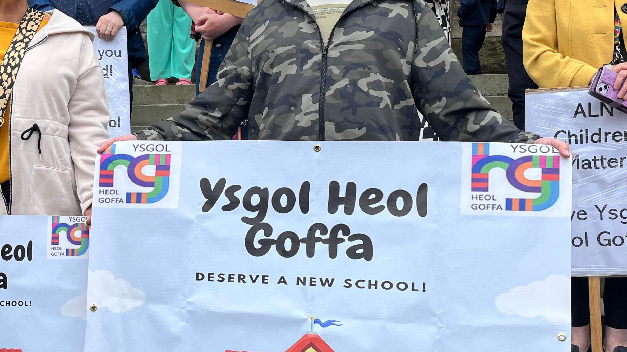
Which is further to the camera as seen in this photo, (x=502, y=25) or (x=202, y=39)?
(x=502, y=25)

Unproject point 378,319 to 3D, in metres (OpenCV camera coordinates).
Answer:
(0.18, 0.40, 2.52)

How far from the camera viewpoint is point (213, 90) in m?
2.91

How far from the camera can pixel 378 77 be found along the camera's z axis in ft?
8.95

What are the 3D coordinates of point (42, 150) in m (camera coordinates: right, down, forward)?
(-0.93, -0.09, 2.97)

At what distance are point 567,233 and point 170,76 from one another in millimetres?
5715

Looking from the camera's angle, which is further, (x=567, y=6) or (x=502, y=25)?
(x=502, y=25)

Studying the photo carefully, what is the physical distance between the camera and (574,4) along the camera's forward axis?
4.01 m

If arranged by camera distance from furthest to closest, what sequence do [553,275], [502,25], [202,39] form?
[502,25] > [202,39] > [553,275]

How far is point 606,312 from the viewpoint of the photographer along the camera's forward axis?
3939 mm

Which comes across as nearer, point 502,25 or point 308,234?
point 308,234

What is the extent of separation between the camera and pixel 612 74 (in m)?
3.67

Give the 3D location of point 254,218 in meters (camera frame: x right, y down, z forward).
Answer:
(-0.17, 0.13, 2.62)

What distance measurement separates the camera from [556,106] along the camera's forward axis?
383 cm

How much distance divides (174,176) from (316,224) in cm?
47

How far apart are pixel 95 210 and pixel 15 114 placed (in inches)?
20.7

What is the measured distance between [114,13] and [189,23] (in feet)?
9.11

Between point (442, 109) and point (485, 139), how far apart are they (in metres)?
0.18

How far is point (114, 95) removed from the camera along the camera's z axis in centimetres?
491

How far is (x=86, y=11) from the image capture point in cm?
477

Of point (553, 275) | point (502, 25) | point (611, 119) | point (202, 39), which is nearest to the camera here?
point (553, 275)

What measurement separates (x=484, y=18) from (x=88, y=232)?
3.93m

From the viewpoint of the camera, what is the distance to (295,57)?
277 centimetres
